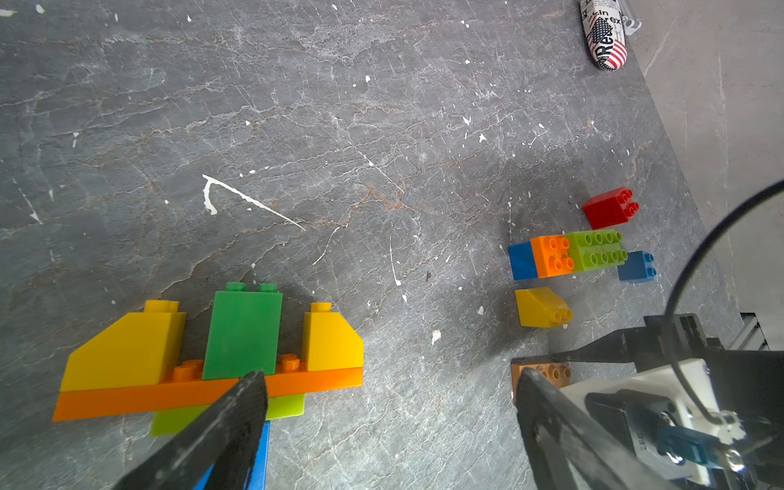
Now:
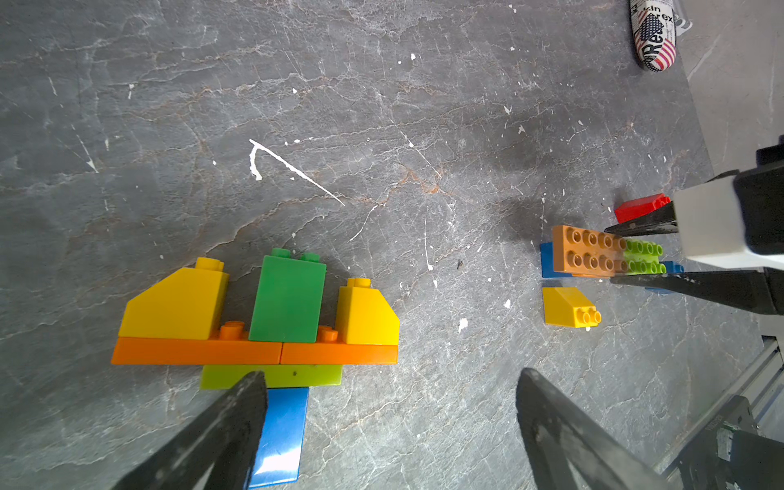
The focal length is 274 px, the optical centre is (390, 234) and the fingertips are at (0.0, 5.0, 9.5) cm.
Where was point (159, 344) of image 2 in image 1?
[104, 394]
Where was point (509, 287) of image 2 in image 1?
[481, 293]
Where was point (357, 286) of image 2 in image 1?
[317, 311]
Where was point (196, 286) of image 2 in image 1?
[144, 330]
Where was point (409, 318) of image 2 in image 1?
[379, 336]
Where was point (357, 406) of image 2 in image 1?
[329, 433]
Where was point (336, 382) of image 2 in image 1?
[298, 412]
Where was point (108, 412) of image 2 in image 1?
[59, 471]
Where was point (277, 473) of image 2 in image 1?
out of view
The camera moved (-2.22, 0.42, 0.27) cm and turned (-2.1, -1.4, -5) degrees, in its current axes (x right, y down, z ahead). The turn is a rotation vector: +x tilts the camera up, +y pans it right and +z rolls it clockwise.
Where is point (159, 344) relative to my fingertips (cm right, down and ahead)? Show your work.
Same point in image 1: (104, 394)
Lens distortion: small
With the camera's turn undone = (104, 394) rotated by (2.1, 1.4, 5) degrees = (111, 353)
Parallax in x = 111 - 159 = -48 px
Pixels from centre = 111 - 390 = -279 px
Depth = (focal length * move right - pixels from centre * move ahead) / parallax = (274 * (-2.22) - (-279) * 0.27) / (-48) = (-608.28 - (-75.33)) / (-48) = -532.95 / (-48) = 11.1 cm
Right of the camera ~ -9.4 cm
Down from the camera ~ 4.2 cm
Offset = (right, down, depth) - fingertips = (-9.4, 4.2, 11.1) - (0.0, 5.0, 9.5) = (-9.4, -0.8, 1.6) cm
Would the fingertips close on that exact spot? no
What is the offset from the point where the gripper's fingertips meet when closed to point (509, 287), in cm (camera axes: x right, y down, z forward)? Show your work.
Same point in image 1: (481, 293)
Lens distortion: small
With the camera's turn undone = (481, 293) rotated by (2.1, 1.4, 5) degrees = (483, 291)
Parallax in x = 483 - 509 = -26 px
Pixels from centre = 483 - 390 = 93 px
Depth = (focal length * move right - pixels from centre * move ahead) / parallax = (274 * (-2.22) - 93 * 0.27) / (-26) = (-608.28 - 25.11) / (-26) = -633.39 / (-26) = 24.4 cm
Right of the camera ~ 10.6 cm
Down from the camera ~ 4.4 cm
Offset = (right, down, depth) - fingertips = (10.6, 4.4, 24.4) - (0.0, 5.0, 9.5) = (10.6, -0.6, 14.9) cm
Would the fingertips close on that exact spot? no
